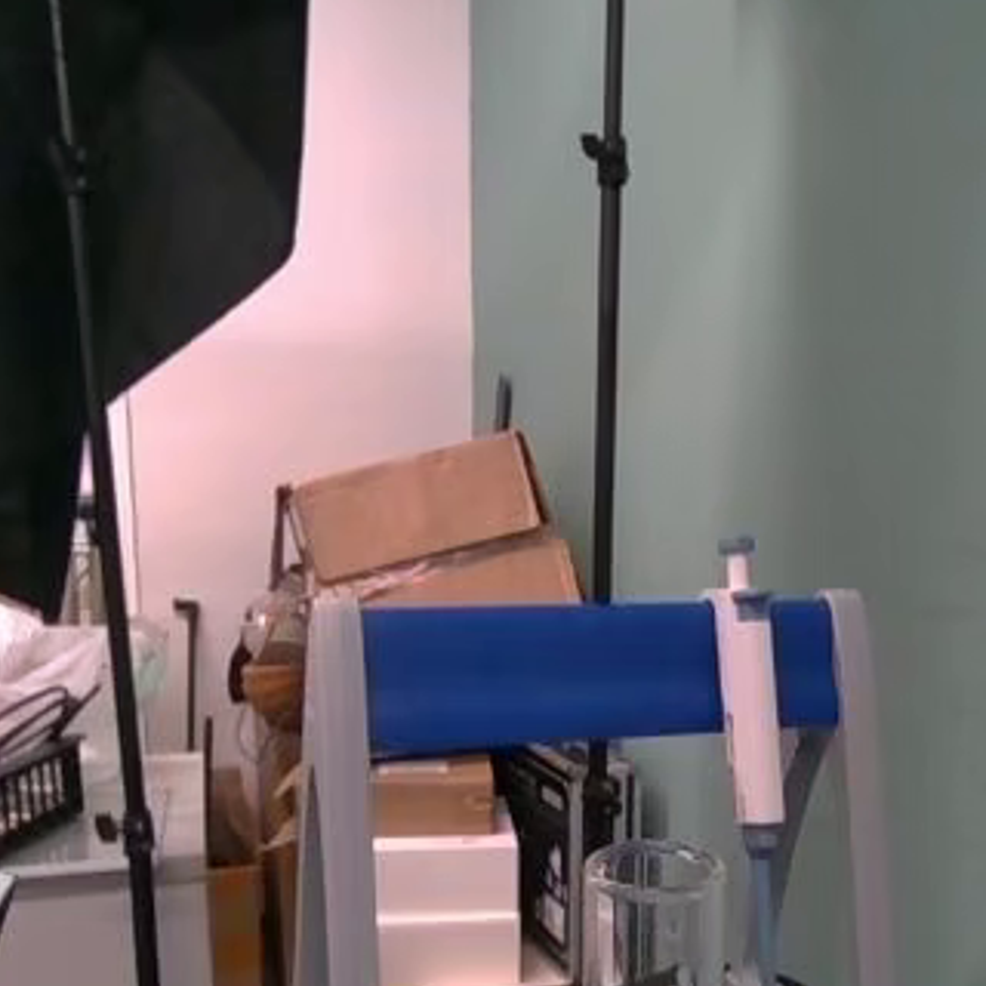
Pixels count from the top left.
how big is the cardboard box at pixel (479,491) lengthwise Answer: 37.0 cm
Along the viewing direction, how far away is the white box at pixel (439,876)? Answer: 176.7 cm
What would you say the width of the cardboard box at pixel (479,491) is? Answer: 14.9 cm
